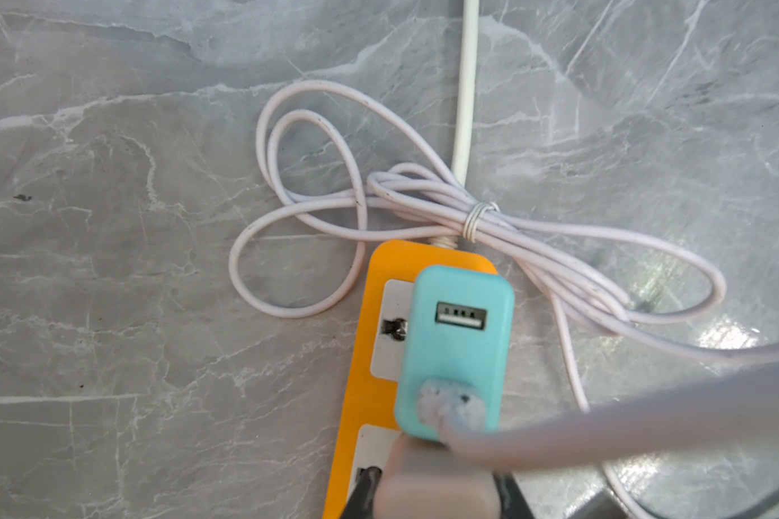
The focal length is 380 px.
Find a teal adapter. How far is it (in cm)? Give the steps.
Location: (462, 301)
Endpoints: (405, 348), (506, 362)
Span in pixels = √((506 - 405)² + (362 - 348)²) = 102 px
True span ≈ 2.5 cm
Distance from the camera = focal length × true span / span in pixels = 380 × 2.5 / 102 = 9.3 cm
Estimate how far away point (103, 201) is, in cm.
18.8
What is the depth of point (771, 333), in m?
0.162
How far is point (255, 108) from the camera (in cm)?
18.7
